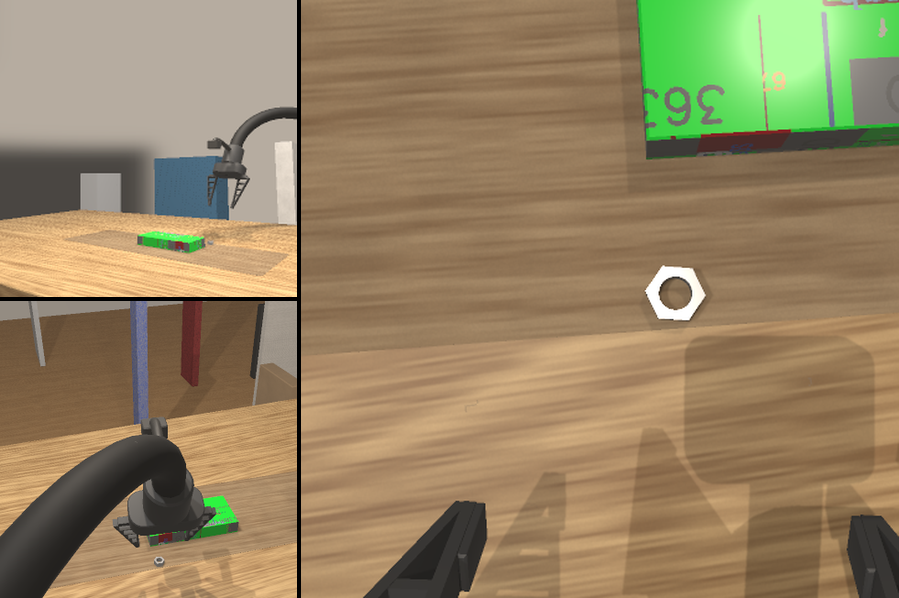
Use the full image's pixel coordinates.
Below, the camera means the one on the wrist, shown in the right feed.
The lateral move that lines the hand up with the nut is 0.1 in right.
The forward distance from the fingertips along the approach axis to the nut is 4.2 in.
